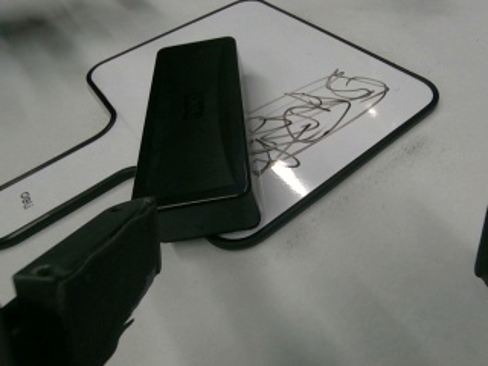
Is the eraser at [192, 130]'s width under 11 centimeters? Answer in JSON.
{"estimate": true}

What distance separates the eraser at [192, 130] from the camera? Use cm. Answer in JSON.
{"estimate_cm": 15.4}

